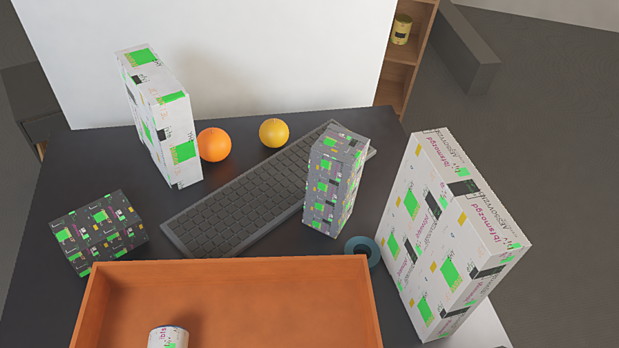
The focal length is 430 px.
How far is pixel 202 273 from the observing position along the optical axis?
0.65 meters

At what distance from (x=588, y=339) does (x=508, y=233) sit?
1.56m

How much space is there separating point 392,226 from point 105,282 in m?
0.45

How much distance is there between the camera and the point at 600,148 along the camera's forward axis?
7.775 feet

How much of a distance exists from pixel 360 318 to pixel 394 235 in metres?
0.14

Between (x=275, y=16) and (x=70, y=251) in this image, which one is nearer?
(x=70, y=251)

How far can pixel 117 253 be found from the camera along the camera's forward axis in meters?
0.70

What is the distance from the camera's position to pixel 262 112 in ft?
3.68

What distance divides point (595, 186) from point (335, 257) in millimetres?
2090

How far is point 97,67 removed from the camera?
0.93 metres

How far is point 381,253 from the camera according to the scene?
0.74 m

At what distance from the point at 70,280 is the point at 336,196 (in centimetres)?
43.8

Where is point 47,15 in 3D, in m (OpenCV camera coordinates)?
(-0.506, -0.306, 0.825)

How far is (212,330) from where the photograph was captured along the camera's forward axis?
0.64 meters

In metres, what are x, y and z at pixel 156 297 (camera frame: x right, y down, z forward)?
(-0.237, 0.191, 0.662)

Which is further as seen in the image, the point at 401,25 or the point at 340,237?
the point at 401,25

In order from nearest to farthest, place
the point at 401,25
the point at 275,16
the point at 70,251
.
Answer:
1. the point at 70,251
2. the point at 275,16
3. the point at 401,25

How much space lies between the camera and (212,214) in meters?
0.75

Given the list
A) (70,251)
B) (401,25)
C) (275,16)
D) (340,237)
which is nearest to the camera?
(70,251)

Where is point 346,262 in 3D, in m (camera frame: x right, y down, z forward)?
(0.057, 0.137, 0.660)

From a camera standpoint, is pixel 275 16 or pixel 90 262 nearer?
pixel 90 262

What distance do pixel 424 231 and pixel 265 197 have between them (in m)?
0.32

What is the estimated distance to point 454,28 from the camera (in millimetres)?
2644
